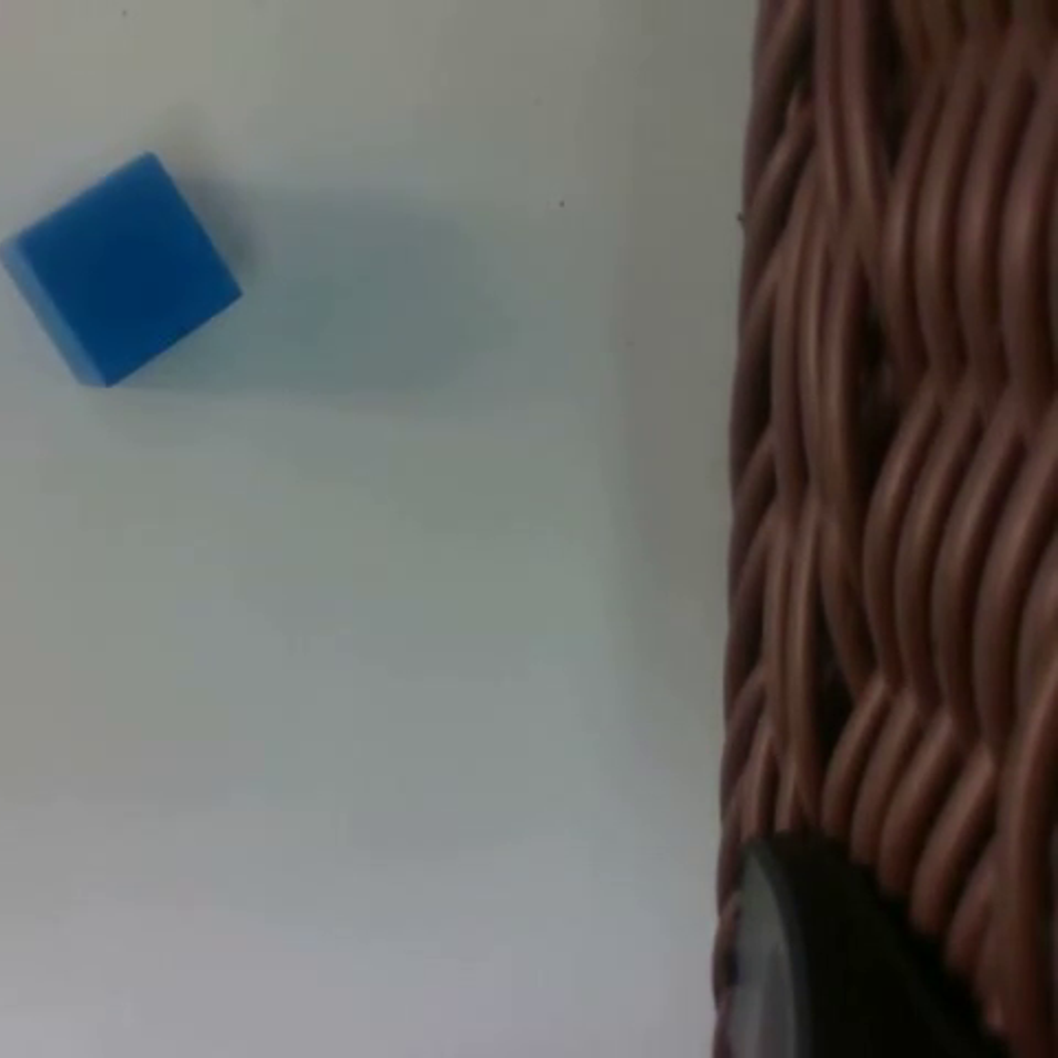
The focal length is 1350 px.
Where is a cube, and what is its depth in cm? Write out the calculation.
Position in the image: (120, 267)
Endpoints: (43, 324), (200, 221)
Apparent span = √((200 − 43)² + (324 − 221)²) = 188 px
Real span ≈ 3.4 cm
Depth = focal length × real span / apparent span = 1350 × 3.4 / 188 = 24.4 cm
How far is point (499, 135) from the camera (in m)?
0.29
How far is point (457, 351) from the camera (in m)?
0.29
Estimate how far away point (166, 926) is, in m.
0.28
